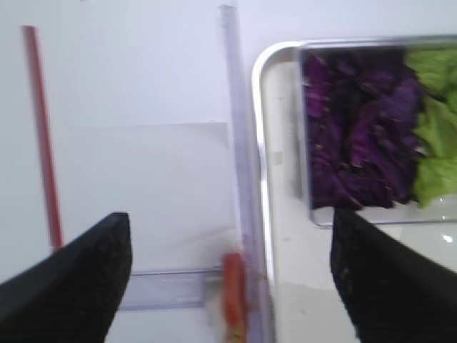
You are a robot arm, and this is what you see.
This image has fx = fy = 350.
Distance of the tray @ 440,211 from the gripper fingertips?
About 10.3 inches.

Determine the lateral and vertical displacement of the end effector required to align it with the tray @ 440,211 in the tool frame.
Right: 7.3 inches and down: 3.4 inches.

